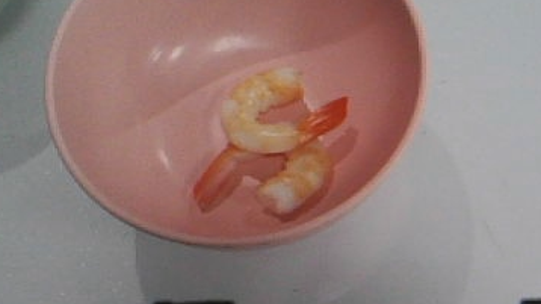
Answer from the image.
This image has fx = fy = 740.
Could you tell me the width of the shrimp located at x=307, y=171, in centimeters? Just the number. 1.7
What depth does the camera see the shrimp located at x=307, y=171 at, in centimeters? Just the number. 29.3
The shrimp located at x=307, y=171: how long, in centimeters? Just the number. 3.3
